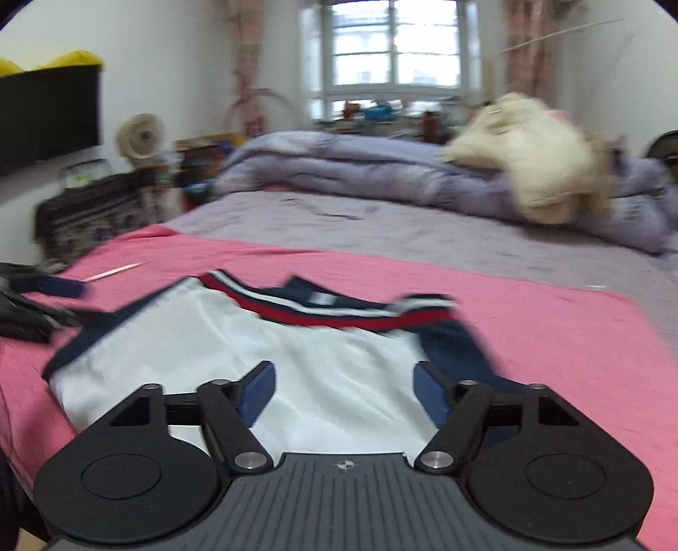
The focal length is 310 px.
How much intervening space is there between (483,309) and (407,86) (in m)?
2.986

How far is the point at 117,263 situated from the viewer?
21.77 inches

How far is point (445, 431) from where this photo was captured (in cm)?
6.6

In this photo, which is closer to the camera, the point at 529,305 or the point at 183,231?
the point at 529,305

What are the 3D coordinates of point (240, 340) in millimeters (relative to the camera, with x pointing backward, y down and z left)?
(-301, 49, 103)

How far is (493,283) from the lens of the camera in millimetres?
502

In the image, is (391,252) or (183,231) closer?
(391,252)

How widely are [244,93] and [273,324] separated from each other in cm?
264.0

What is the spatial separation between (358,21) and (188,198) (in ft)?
8.334

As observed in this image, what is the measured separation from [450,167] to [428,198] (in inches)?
4.81

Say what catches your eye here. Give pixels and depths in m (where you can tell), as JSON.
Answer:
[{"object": "window", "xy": [394, 55]}, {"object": "small fan", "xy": [141, 136], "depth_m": 1.251}, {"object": "dark cabinet", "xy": [47, 123]}, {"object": "rumpled lilac duvet", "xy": [339, 165], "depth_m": 0.994}, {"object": "cream jacket", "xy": [538, 160], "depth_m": 0.669}]

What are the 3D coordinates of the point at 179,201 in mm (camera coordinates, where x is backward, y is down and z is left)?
(-1750, -570, 1036)

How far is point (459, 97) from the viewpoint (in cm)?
203.3

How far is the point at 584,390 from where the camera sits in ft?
0.862

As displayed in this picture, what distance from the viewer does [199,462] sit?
0.171 feet

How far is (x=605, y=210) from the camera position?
0.701 metres

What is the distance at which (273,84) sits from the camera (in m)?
2.207

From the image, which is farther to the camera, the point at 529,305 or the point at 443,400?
the point at 529,305
